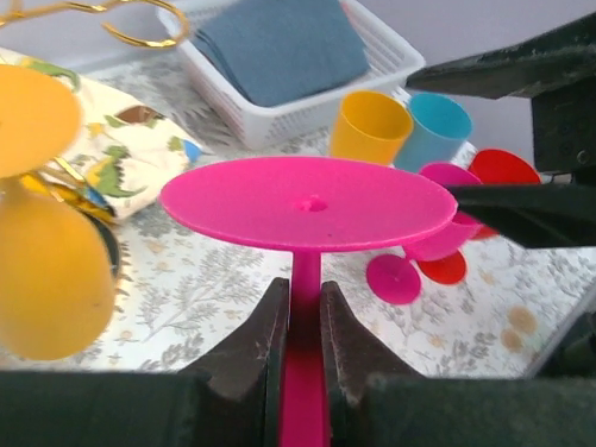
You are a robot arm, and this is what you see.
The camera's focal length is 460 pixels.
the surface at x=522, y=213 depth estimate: 7 in
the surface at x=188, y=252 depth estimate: 21 in
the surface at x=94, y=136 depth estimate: 22 in
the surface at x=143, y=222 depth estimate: 22 in
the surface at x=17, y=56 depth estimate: 23 in
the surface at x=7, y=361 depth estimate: 17 in
